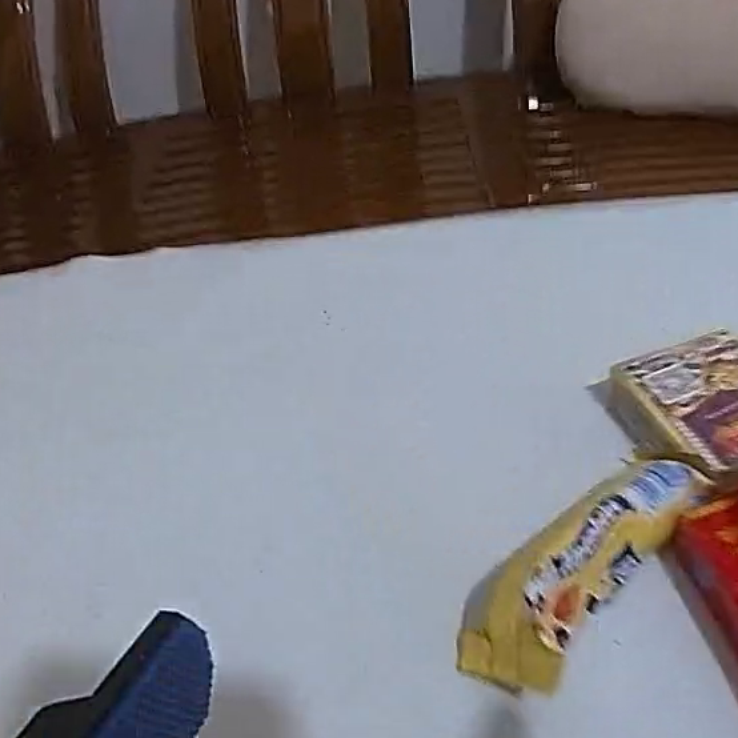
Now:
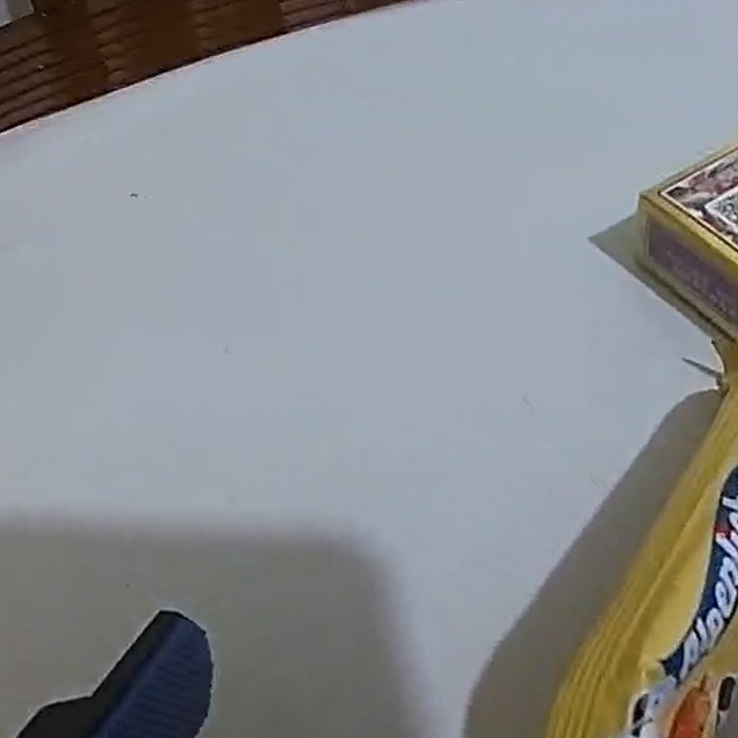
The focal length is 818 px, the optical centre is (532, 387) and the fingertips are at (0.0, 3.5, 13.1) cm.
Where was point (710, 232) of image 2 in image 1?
[640, 391]
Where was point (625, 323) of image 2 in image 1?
[591, 434]
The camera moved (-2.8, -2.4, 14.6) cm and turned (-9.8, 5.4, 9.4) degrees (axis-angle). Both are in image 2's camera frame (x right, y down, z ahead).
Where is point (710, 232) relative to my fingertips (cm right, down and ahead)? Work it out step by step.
Match in image 1: (640, 391)
Lens distortion: small
Without the rotation = (640, 391) rotated by (9.8, -5.4, -9.4) degrees = (551, 239)
Parallax in x = 551 − 710 = -159 px
Pixels from centre = 551 − 532 = 19 px
Depth = (focal length × move right − pixels from centre × move ahead) ÷ parallax = (818 × (-2.8) − 19 × 14.6) ÷ (-159) = (-2290.4 − 277.4) ÷ (-159) = -2567.8 ÷ (-159) = 16.1 cm
Right of the camera = (x − centre x) × depth ÷ focal length = (710 − 532) × 16.1 ÷ 818 = 3.5 cm
Down from the camera = (y − centre y) × depth ÷ focal length = (232 − 387) × 16.1 ÷ 818 = -3.1 cm
Offset = (right, down, depth) − fingertips = (3.5, -3.1, 16.1) − (0.0, 3.5, 13.1) = (3.5, -6.6, 3.0) cm
Between the fingers? no
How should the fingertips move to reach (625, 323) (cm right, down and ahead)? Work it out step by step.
Match in image 1: (591, 434)
Lens distortion: small
Without the rotation = (591, 434) rotated by (9.8, -5.4, -9.4) degrees = (509, 290)
Parallax in x = 509 − 625 = -116 px
Pixels from centre = 509 − 532 = -23 px
Depth = (focal length × move right − pixels from centre × move ahead) ÷ parallax = (818 × (-2.8) − (-23) × 14.6) ÷ (-116) = (-2290.4 − (-335.8)) ÷ (-116) = -1954.6 ÷ (-116) = 16.8 cm
Right of the camera = (x − centre x) × depth ÷ focal length = (625 − 532) × 16.8 ÷ 818 = 1.9 cm
Down from the camera = (y − centre y) × depth ÷ focal length = (323 − 387) × 16.8 ÷ 818 = -1.3 cm
Offset = (right, down, depth) − fingertips = (1.9, -1.3, 16.8) − (0.0, 3.5, 13.1) = (1.9, -4.8, 3.7) cm
Between the fingers? no
